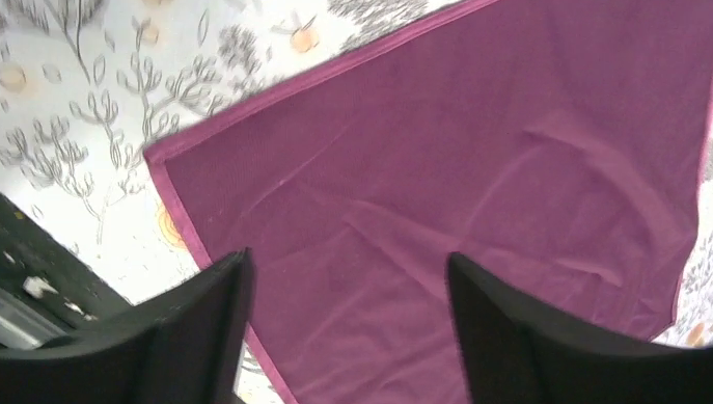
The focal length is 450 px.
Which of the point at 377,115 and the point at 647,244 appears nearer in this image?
the point at 377,115

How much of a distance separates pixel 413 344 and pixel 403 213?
11.9 cm

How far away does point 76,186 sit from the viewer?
0.20m

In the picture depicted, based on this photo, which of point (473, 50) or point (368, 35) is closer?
point (368, 35)

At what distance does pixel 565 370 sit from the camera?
65 millimetres

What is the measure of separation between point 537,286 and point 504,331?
341 millimetres

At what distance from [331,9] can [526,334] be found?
193 mm

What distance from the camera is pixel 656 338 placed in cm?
57.5

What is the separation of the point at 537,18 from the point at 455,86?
0.07m

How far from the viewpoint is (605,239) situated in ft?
1.40

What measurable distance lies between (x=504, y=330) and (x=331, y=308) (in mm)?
216

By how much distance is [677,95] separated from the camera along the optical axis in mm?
393

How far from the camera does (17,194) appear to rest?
189mm

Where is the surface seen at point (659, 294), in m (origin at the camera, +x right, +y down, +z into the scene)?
(0.361, 0.110, 0.529)

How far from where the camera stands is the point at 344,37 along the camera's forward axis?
0.23 meters

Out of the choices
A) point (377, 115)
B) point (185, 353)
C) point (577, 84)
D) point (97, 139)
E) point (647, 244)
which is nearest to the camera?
point (185, 353)

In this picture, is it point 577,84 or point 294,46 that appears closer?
point 294,46

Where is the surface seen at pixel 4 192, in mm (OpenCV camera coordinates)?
(-150, -4, 187)

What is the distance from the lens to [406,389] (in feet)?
1.21

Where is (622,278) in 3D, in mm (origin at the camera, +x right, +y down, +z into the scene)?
(281, 81, 471)

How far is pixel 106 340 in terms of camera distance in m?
0.07

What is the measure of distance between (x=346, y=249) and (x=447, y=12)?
0.504ft

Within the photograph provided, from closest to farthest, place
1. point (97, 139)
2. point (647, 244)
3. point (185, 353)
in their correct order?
point (185, 353)
point (97, 139)
point (647, 244)
